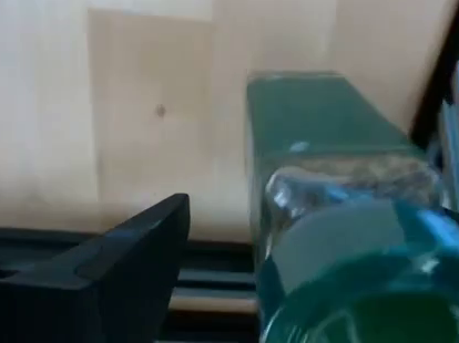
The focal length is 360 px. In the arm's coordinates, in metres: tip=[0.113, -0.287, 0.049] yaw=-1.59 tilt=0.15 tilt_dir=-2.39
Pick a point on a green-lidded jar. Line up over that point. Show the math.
Green-lidded jar: pixel (364, 222)
Going straight down, the gripper lands at: (259, 134)
Gap right in the picture ~ 0.004 m
Gap up in the picture ~ 0.030 m, ignoring height (the point only appears below the landing spot because of the viewpoint)
Picture right, in the arm's axes = (cos(yaw), sin(yaw)) = (cos(-1.59), sin(-1.59)) = (-0.019, -1.000)
Picture up, in the arm's axes = (-sin(yaw), cos(yaw)) = (1.000, -0.019)
Move = gap right * picture right + gap up * picture up = 0.004 * (-0.019, -1.000) + 0.030 * (1.000, -0.019) = (0.030, -0.005) m
New position = tip + move = (0.113, -0.287) + (0.030, -0.005) = (0.143, -0.292) m
Length of the move = sqrt(0.030**2 + (-0.005)**2) = 0.030 m
Already lined up (within 0.02 m)? 0.030 >= 0.02, so no
